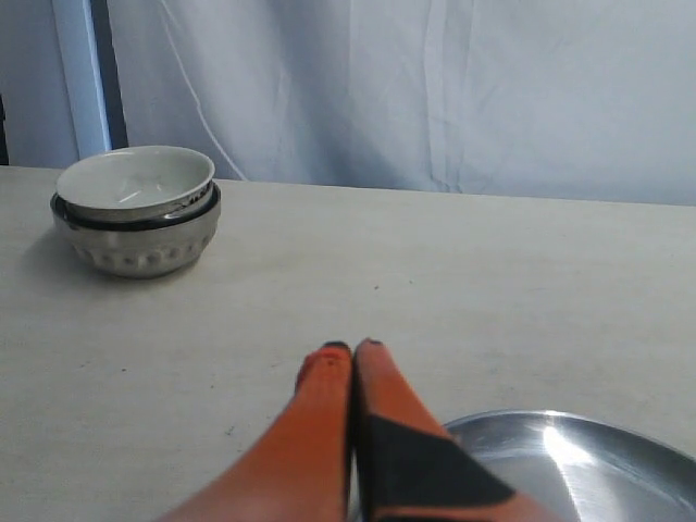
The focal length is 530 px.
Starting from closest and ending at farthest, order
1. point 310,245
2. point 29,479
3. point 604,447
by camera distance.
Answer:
point 29,479 < point 604,447 < point 310,245

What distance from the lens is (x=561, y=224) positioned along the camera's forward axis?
25.65 inches

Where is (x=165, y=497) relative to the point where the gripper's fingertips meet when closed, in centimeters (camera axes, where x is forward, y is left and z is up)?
(18.0, 10.2, -11.2)

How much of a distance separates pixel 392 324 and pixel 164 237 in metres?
0.197

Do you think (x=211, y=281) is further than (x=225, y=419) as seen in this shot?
Yes

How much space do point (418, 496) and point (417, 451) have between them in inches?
0.45

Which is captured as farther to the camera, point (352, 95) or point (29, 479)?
point (352, 95)

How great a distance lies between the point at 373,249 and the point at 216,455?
0.281m

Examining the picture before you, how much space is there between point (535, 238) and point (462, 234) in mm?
83

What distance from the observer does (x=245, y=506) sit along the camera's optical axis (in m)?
0.061

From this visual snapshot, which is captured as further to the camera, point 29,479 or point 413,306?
point 413,306

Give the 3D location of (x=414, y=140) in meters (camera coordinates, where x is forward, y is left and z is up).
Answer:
(0.730, -0.093, 0.131)

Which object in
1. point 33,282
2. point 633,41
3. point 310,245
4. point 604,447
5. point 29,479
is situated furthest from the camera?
point 633,41

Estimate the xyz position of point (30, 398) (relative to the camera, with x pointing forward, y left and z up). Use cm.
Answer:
(35.3, 20.6, -10.5)

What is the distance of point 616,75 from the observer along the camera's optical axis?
0.686 meters

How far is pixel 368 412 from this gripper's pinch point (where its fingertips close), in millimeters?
33

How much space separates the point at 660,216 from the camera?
2.285ft

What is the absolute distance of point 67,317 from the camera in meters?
0.425

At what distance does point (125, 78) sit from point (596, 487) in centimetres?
67.4

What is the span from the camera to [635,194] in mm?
771

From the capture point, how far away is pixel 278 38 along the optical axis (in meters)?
0.665

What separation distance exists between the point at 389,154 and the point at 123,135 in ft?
1.199

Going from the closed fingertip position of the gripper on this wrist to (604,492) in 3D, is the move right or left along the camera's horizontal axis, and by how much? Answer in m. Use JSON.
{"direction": "right", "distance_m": 0.152}

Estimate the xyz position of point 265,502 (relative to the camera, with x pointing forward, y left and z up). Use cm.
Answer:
(6.1, 0.9, -3.0)

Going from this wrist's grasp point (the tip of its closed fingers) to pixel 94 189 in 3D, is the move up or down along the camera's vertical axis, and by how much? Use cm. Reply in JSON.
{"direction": "up", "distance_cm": 7.2}

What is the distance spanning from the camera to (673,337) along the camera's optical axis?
18.31 inches

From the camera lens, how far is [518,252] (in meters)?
0.578
